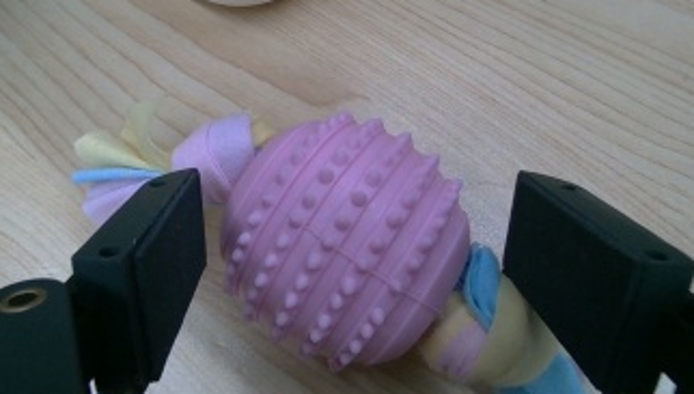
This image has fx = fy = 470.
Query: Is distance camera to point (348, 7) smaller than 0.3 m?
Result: Yep
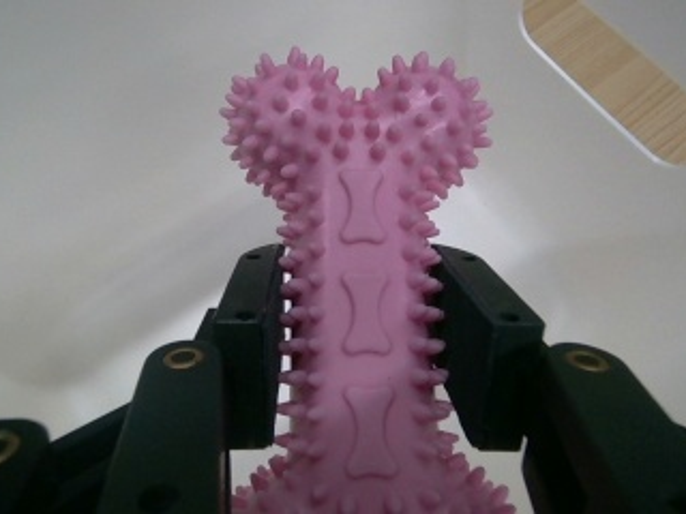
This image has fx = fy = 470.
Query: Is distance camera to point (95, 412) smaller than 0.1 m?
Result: Nope
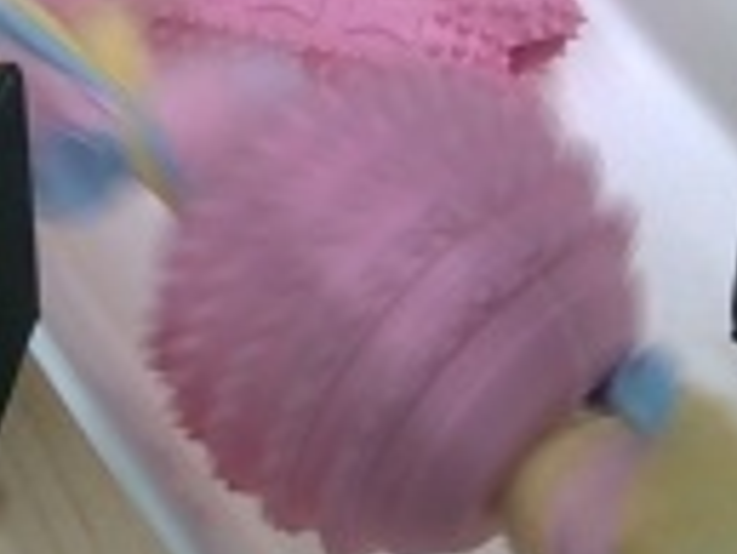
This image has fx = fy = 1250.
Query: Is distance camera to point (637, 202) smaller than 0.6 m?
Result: Yep
